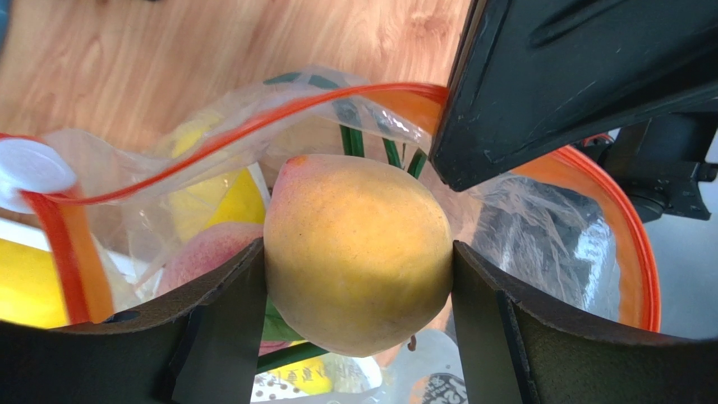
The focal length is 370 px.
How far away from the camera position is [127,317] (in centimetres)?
7.2

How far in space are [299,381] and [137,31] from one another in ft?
1.011

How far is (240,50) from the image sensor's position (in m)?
0.305

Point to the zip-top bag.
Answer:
(539, 235)

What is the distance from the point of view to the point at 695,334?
459 millimetres

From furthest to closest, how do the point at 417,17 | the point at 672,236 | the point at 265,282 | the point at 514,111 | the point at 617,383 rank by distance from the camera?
the point at 672,236
the point at 417,17
the point at 265,282
the point at 514,111
the point at 617,383

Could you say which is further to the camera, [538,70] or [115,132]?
[115,132]

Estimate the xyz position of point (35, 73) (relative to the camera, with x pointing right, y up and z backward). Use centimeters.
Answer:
(-24.2, 9.7, -26.5)

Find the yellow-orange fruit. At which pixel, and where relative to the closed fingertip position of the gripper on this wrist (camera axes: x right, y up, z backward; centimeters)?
(358,253), offset (-0.1, 0.3, 3.1)

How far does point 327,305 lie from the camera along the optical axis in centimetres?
12.1

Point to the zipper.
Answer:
[209, 148]

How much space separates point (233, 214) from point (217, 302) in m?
0.213

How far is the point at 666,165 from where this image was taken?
0.255 m

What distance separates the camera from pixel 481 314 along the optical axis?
0.351 ft

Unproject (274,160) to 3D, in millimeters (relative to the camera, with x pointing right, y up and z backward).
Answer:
(-78, 39, -314)

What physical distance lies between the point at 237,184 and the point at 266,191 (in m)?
0.023

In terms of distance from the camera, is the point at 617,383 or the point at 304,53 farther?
the point at 304,53

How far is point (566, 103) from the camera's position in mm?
74

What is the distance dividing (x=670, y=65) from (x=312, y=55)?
294 mm

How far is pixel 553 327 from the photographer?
2.67 inches
